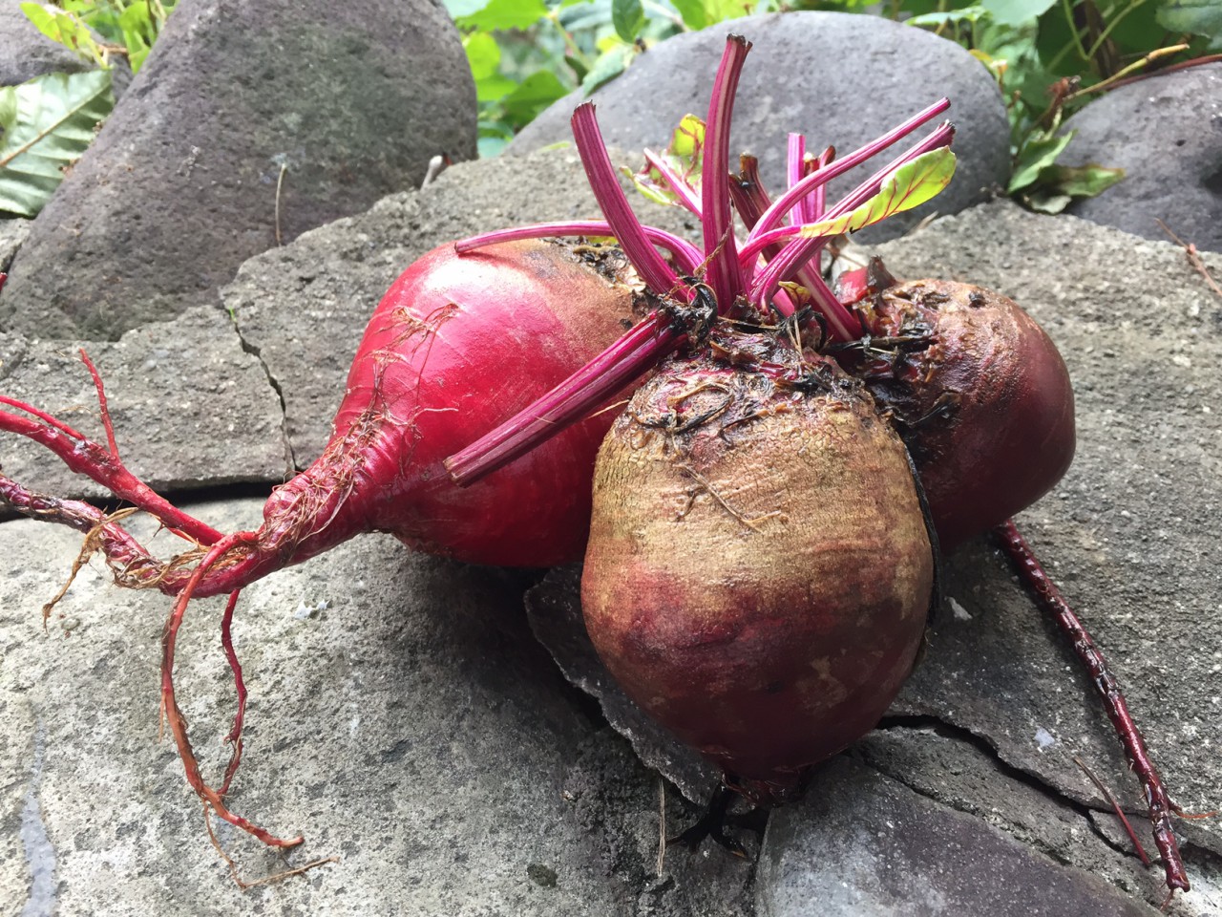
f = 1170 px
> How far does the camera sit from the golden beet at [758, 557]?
10.1 inches
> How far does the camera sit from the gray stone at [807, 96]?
17.7 inches
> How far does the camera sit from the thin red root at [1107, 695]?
12.1 inches
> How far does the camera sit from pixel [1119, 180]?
17.5 inches
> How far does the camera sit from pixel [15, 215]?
17.1 inches
